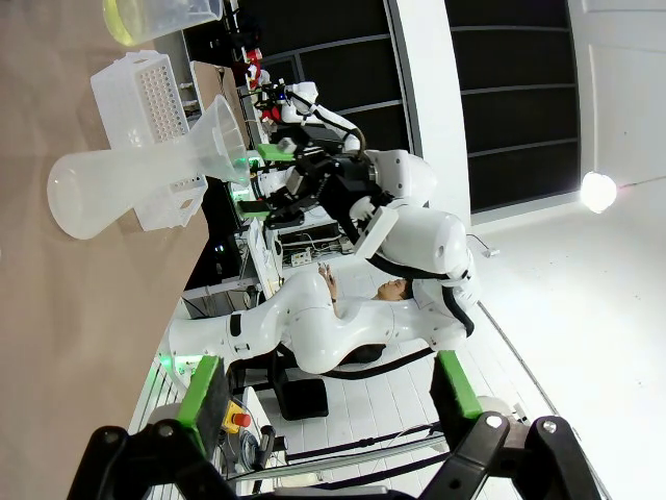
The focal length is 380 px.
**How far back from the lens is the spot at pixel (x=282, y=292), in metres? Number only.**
0.877

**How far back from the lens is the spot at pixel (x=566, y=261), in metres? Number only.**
3.805

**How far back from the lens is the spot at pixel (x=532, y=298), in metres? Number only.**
3.462

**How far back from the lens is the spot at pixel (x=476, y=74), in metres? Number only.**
4.168

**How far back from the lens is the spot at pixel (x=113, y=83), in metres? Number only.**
0.440

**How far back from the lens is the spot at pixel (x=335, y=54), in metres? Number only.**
4.129

